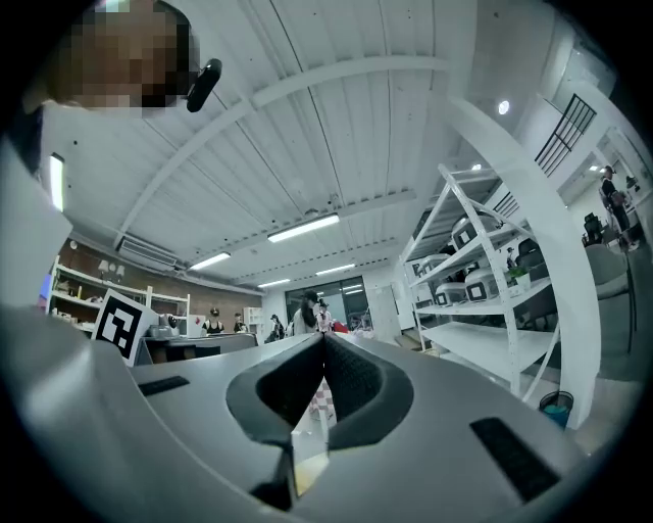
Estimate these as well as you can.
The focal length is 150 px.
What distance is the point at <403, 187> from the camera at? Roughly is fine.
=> 88 in
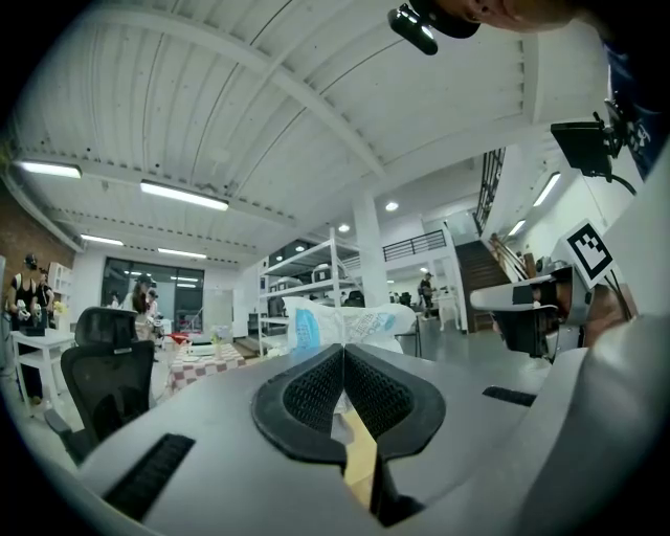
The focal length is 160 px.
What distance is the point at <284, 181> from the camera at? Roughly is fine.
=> 80 in
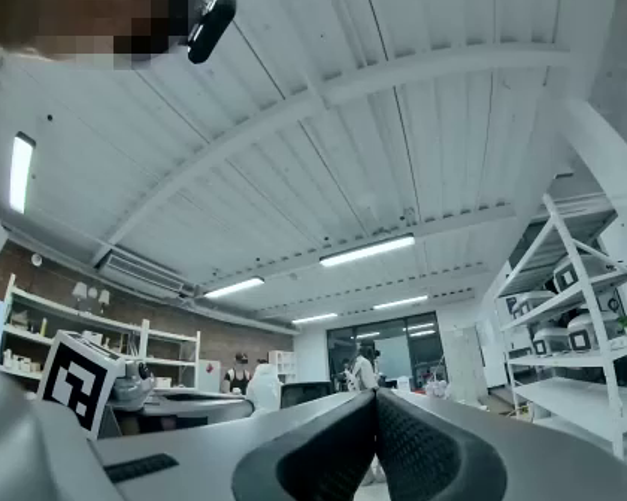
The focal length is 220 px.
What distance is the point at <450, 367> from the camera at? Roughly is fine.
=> 157 in
